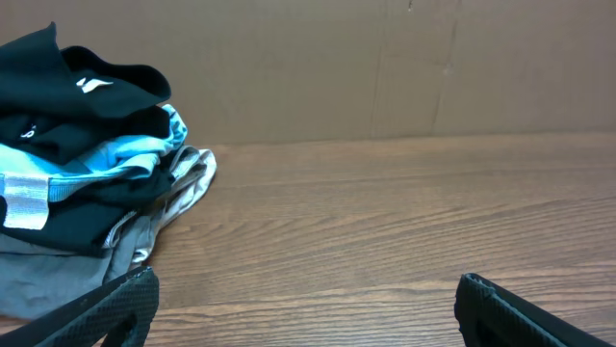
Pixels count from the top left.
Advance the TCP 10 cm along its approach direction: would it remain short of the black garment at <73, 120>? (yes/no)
yes
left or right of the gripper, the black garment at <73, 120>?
Left for the black garment at <73, 120>.
